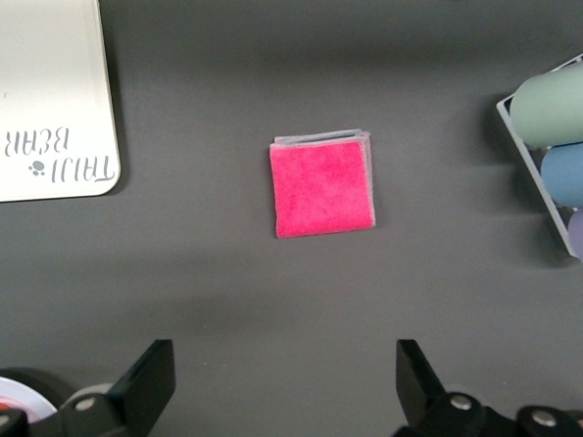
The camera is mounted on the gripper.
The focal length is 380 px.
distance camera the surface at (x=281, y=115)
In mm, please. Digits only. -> 459
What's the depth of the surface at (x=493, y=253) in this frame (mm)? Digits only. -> 476
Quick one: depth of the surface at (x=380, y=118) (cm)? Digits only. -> 45.6
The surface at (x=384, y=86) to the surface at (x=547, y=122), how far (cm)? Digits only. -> 17.8
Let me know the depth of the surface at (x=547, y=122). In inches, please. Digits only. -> 14.1
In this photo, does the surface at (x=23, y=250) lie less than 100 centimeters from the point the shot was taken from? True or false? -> true
